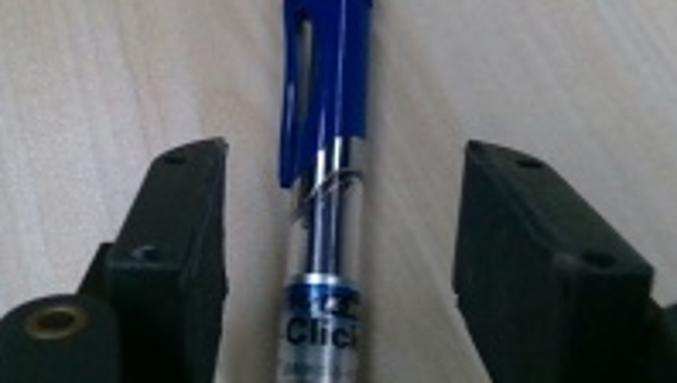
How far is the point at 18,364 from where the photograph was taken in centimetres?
5.9

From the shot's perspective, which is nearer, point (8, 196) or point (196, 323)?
point (196, 323)

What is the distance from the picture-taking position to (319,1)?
0.13m

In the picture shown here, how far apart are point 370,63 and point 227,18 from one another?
29mm

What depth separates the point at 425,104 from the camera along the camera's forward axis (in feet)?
0.43

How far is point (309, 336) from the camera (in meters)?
0.11

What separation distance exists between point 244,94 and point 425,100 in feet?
0.11

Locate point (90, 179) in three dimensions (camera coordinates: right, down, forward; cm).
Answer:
(-4.4, -0.2, 12.8)

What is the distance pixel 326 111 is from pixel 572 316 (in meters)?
0.06

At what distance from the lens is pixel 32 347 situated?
0.06 meters

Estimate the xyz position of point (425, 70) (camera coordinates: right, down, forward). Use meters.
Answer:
(0.015, -0.022, 0.134)

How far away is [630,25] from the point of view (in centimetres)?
13.7

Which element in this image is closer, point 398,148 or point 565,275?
point 565,275

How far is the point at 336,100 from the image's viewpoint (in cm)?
12.1

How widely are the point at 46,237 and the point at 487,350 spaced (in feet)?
0.25

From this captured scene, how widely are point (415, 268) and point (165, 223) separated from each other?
0.06 m

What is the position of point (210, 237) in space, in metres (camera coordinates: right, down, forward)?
(-0.014, 0.005, 0.081)

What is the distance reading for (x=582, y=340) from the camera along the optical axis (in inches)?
2.85

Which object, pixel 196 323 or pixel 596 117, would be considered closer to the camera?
pixel 196 323

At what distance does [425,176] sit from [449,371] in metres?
0.03

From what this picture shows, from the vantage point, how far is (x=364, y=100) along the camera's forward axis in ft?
0.41
